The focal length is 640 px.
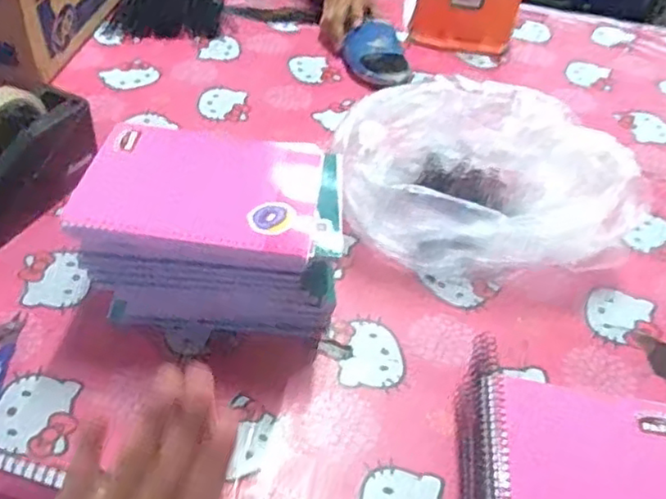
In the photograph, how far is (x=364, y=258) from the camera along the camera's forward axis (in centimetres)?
71.0

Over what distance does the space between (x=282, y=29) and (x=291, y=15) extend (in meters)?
0.083

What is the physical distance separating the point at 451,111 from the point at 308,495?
18.43 inches

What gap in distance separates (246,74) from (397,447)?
0.630 metres

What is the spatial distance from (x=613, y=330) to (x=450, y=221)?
202mm

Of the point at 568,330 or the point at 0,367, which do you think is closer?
the point at 0,367

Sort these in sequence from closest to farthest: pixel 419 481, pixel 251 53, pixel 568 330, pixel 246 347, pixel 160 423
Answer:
pixel 160 423 → pixel 419 481 → pixel 246 347 → pixel 568 330 → pixel 251 53

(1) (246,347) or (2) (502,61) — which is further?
(2) (502,61)

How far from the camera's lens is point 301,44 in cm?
105.3

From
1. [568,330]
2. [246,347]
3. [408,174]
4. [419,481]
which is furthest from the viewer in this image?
[408,174]

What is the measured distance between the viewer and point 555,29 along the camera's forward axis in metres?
1.184

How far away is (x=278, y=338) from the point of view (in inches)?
23.20

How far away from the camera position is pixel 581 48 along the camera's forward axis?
114.2cm

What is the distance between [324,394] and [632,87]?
77.2 cm

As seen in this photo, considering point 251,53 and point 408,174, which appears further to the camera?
point 251,53

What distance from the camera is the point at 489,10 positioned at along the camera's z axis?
1055mm

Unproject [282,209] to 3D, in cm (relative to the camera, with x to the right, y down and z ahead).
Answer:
(-4.3, -3.3, 53.7)

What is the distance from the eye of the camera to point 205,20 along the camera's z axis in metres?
1.091

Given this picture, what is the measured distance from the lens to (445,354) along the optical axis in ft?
2.044

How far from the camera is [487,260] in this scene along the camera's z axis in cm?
66.9

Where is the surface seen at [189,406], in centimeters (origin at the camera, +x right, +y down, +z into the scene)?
(-6.7, 7.3, 28.8)

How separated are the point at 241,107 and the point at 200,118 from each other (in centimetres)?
6.1

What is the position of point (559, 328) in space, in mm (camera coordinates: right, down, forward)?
(228, 82, 671)
